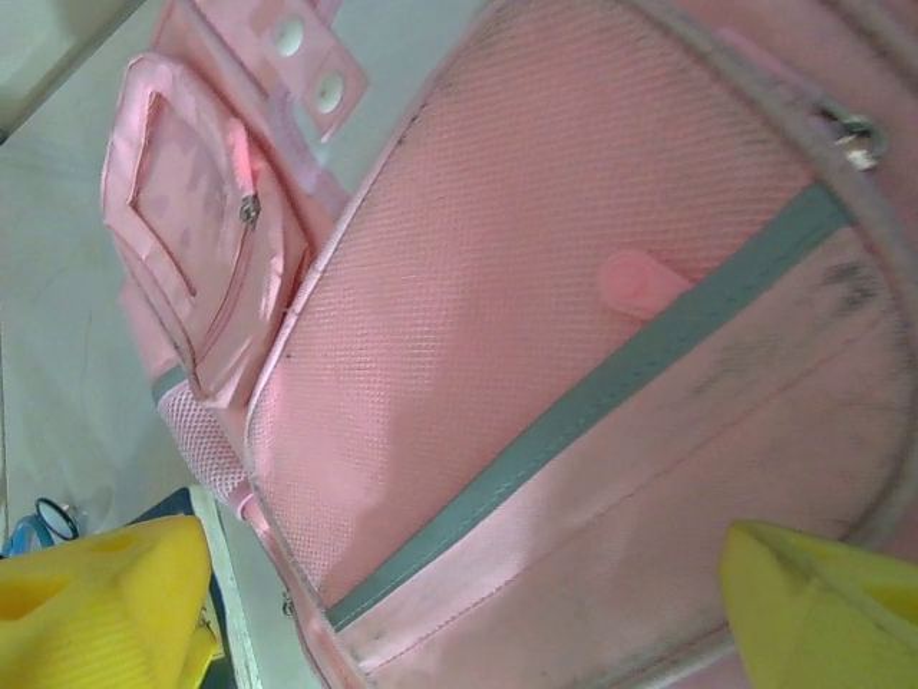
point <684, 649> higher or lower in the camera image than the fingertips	lower
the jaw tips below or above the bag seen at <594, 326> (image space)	below
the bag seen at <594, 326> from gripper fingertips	6 cm
